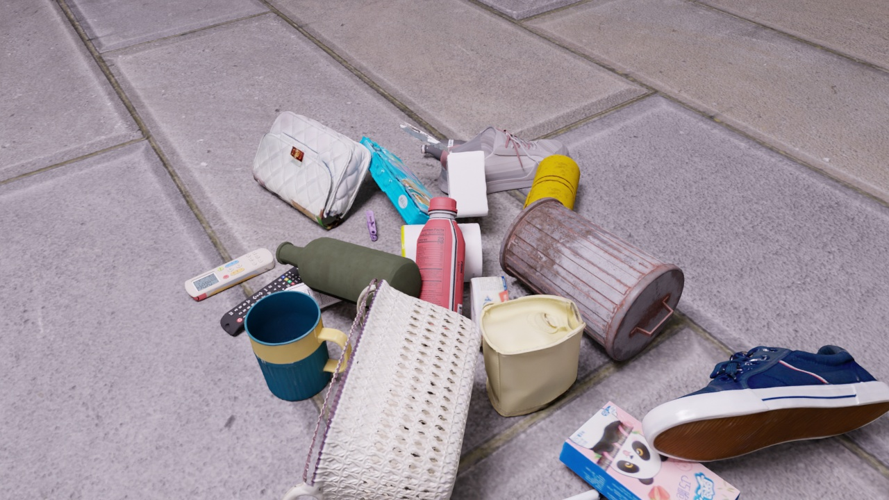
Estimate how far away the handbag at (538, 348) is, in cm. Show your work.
Opposite edges: (532, 295), (532, 412)
True size across the line of sight ≈ 13.2 cm
Size in pixels = 412 − 295 = 117 px
Focal length ≈ 640 px
Depth = focal length × true size / size in pixels = 640 × 13.2 / 117 = 72.2 cm
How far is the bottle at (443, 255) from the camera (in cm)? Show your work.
Opposite edges: (444, 196), (438, 305)
True size across the line of sight ≈ 13.7 cm
Size in pixels = √((444 − 438)² + (305 − 196)²) = 109 px
Depth = focal length × true size / size in pixels = 640 × 13.7 / 109 = 80.4 cm
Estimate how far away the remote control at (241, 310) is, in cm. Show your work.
Opposite edges: (224, 330), (298, 273)
True size across the line of sight ≈ 12.7 cm
Size in pixels = √((298 − 224)² + (330 − 273)²) = 93 px
Depth = focal length × true size / size in pixels = 640 × 12.7 / 93 = 87.4 cm
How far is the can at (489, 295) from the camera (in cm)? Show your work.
Opposite edges: (480, 276), (480, 327)
True size across the line of sight ≈ 6.3 cm
Size in pixels = 327 − 276 = 51 px
Depth = focal length × true size / size in pixels = 640 × 6.3 / 51 = 79.1 cm
